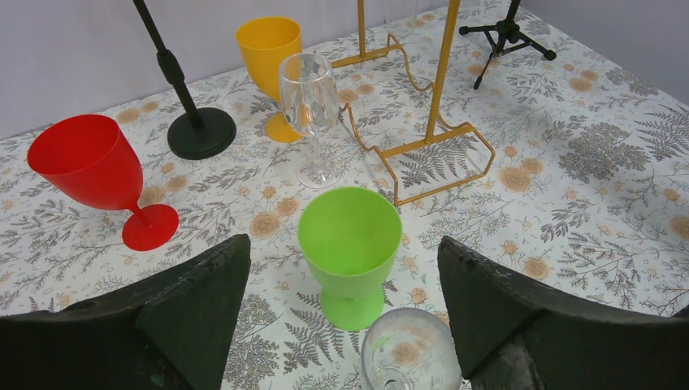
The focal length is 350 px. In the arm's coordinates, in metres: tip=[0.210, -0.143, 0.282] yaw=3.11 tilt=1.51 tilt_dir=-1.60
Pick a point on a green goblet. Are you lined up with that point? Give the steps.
Green goblet: pixel (350, 223)
Spot straight below the gripper: (349, 369)
Gap right in the picture ~ 0.003 m
Gap up in the picture ~ 0.104 m
Picture right, in the arm's axes = (cos(yaw), sin(yaw)) = (cos(3.11), sin(3.11)) = (-1.000, 0.032)
Picture up, in the arm's axes = (-sin(yaw), cos(yaw)) = (-0.032, -1.000)
Move = gap right * picture right + gap up * picture up = 0.003 * (-1.000, 0.032) + 0.104 * (-0.032, -1.000) = (-0.006, -0.104) m
Goal = tip + move = (0.210, -0.143) + (-0.006, -0.104) = (0.204, -0.247) m
Length of the move = sqrt((-0.006)**2 + (-0.104)**2) = 0.104 m
Lined up (within 0.02 m)? 0.104 >= 0.02, so no
